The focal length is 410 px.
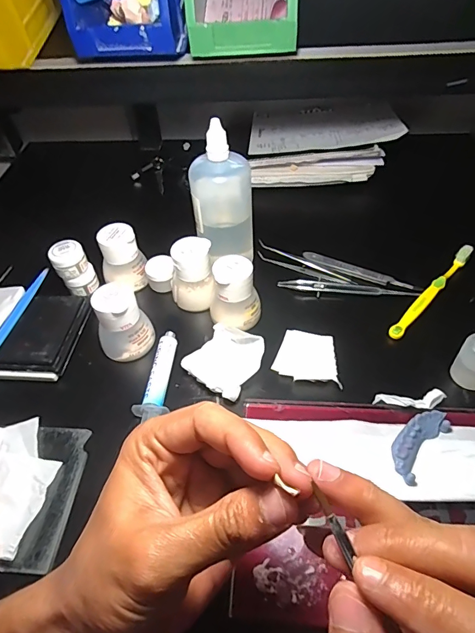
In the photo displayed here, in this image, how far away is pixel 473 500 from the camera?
0.28 meters

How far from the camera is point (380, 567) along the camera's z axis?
134 mm

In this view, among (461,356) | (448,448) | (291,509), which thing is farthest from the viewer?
(461,356)

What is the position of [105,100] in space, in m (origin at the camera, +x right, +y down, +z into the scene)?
(-0.195, -0.319, 0.610)

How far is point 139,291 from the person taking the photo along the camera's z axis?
1.487 ft

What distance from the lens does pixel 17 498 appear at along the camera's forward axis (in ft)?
0.98

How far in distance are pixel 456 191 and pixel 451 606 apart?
564 millimetres

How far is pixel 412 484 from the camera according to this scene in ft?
0.94

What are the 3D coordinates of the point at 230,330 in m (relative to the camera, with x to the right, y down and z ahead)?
(-0.006, 0.013, 0.380)

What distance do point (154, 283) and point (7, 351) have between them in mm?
153

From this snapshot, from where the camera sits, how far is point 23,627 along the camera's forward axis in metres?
0.18

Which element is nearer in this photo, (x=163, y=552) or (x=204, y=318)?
(x=163, y=552)

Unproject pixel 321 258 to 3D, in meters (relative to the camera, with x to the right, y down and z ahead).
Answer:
(0.095, -0.065, 0.467)

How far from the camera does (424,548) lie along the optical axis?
137 mm

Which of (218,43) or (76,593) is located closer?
(76,593)

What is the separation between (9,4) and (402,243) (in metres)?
0.53

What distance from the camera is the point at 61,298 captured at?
1.388 feet

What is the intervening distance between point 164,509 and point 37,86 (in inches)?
23.75

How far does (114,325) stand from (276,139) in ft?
1.28

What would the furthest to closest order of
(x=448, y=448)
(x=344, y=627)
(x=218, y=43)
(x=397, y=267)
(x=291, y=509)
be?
(x=397, y=267) > (x=218, y=43) > (x=448, y=448) > (x=291, y=509) > (x=344, y=627)

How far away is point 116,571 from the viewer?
0.520 ft

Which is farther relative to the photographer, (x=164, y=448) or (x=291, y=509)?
(x=164, y=448)

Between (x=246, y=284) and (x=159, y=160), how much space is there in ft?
1.09
